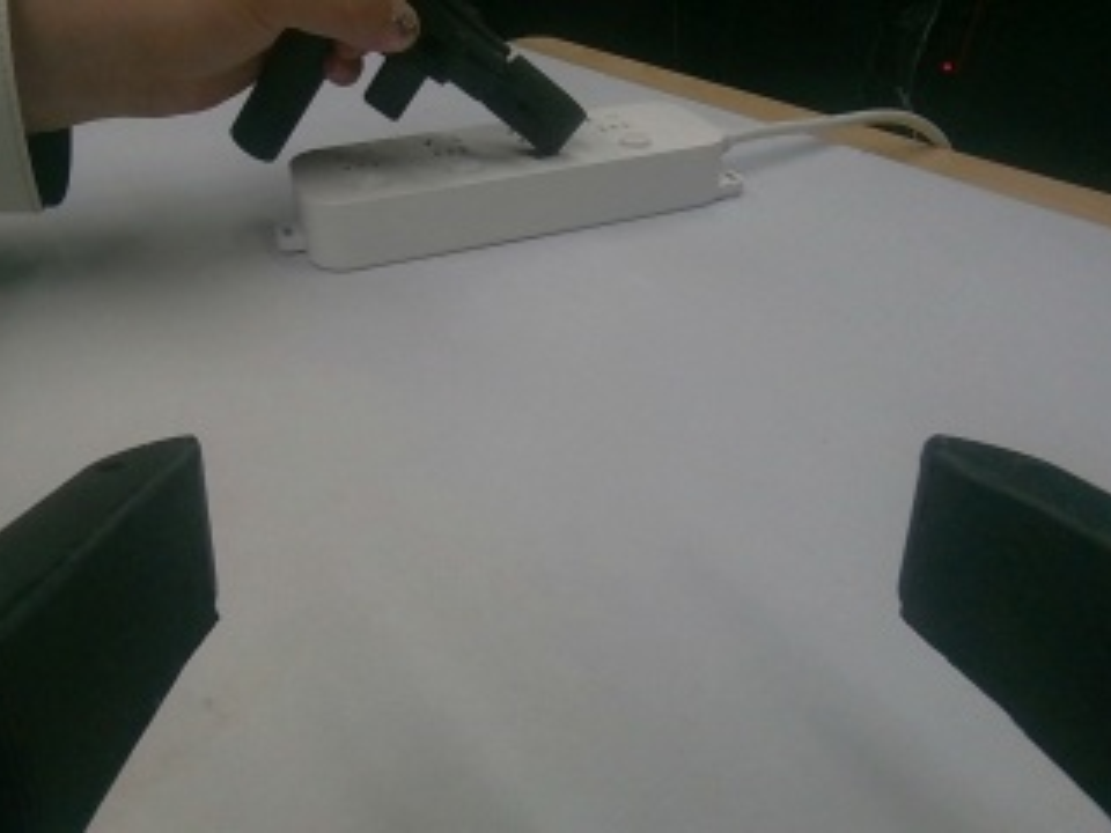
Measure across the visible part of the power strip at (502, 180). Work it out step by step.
Actual size ≈ 19.3 cm
Opposite edges: (301, 214), (719, 145)
Apparent size = √((719 - 301)² + (214 - 145)²) = 424 px
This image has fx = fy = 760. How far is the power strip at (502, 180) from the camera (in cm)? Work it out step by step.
Depth = focal length · actual size / apparent size = 760 · 19.3 / 424 = 34.6 cm
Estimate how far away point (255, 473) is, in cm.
22.8
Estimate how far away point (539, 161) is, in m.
0.337
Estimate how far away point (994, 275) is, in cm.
31.1
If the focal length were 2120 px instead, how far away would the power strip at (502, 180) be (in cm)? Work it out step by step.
Depth = focal length · actual size / apparent size = 2120 · 19.3 / 424 = 96.5 cm
